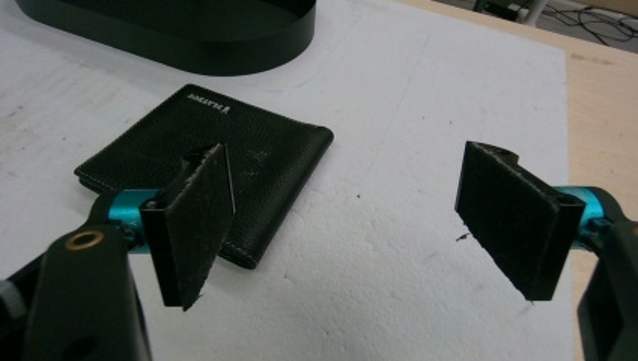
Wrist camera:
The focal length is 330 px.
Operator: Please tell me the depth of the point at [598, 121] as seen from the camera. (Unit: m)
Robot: 0.252 m
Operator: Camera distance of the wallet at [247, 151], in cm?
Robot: 19.2 cm
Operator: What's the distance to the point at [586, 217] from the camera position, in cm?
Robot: 8.0 cm
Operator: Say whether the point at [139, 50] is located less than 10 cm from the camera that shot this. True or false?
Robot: false
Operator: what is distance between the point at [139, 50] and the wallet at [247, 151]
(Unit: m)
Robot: 0.147 m
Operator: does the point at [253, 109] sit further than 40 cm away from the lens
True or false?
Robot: false
